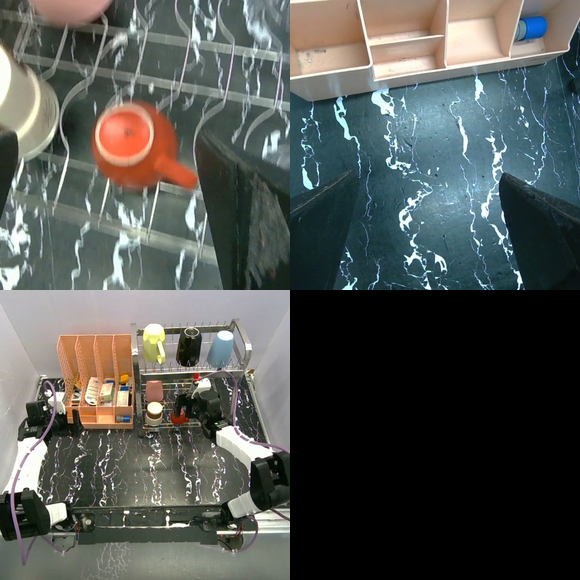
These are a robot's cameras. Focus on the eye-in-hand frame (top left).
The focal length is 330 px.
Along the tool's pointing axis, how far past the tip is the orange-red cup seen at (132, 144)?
Ignoring sideways offset, the orange-red cup seen at (132, 144) is ahead of the fingertips along the approach axis by 2.7 centimeters.

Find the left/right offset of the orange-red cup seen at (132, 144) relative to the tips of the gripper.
Seen from the wrist camera, the orange-red cup seen at (132, 144) is offset from the fingertips by 1.4 centimeters right.

